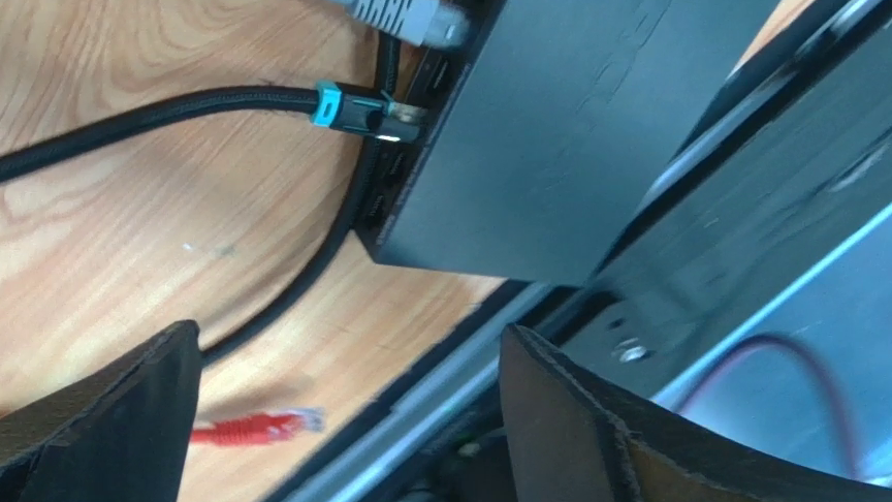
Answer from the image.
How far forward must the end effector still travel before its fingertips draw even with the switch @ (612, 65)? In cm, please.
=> 8.9
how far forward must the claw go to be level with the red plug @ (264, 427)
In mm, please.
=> 38
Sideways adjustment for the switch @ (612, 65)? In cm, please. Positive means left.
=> -7.7
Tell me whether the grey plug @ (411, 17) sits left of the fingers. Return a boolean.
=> false
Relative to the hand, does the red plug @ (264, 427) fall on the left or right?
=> left
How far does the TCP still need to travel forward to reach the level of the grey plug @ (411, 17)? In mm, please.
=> 76
